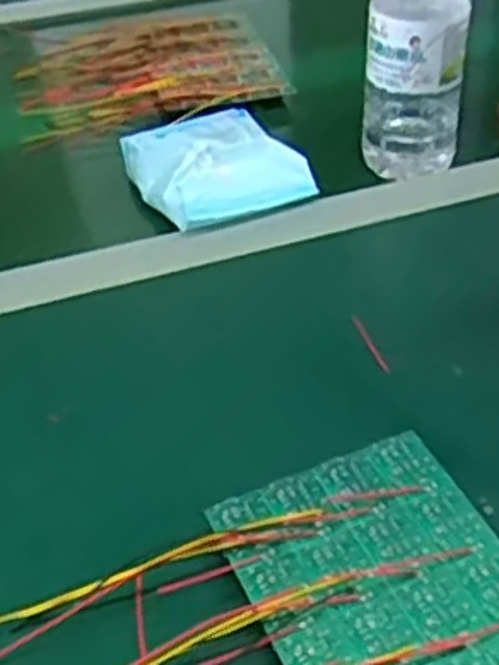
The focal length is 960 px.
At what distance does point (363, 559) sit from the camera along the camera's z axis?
385 millimetres

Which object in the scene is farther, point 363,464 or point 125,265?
point 125,265

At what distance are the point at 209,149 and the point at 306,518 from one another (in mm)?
290

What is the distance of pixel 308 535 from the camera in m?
0.39

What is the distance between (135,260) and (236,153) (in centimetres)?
10.1

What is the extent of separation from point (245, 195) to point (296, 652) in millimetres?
327

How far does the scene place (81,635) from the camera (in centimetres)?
38.1

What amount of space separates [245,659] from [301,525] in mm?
62

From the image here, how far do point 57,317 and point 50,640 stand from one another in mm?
209

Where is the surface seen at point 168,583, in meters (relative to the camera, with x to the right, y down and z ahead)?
(-0.033, 0.101, 0.390)

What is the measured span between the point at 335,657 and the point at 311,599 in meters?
0.03

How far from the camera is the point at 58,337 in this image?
20.83 inches

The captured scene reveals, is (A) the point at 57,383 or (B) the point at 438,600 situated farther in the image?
(A) the point at 57,383

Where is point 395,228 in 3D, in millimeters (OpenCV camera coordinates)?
(89, -63, 579)

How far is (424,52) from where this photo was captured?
587 millimetres

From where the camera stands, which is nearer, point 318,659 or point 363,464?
point 318,659

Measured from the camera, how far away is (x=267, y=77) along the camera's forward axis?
754 mm

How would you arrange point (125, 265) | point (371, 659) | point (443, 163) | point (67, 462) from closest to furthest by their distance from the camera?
point (371, 659) → point (67, 462) → point (125, 265) → point (443, 163)

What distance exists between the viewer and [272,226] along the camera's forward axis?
60.4 centimetres

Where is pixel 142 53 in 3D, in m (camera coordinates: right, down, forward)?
(-0.089, -0.232, 0.800)

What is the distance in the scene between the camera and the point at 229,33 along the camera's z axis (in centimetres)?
81.5

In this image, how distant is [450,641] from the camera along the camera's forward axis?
1.160ft

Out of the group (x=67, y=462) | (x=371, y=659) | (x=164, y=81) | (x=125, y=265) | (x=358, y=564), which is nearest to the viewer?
(x=371, y=659)
